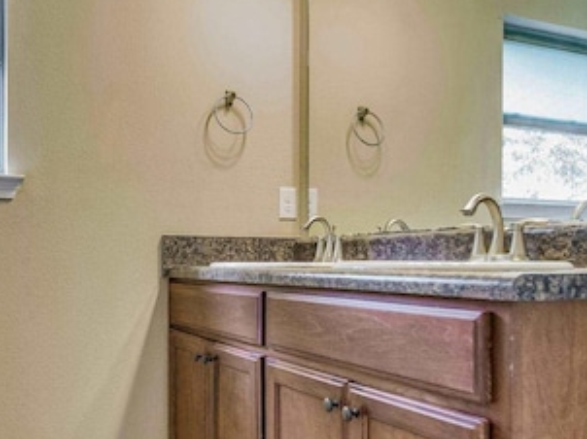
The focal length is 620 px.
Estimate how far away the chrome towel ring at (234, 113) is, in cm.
224.4
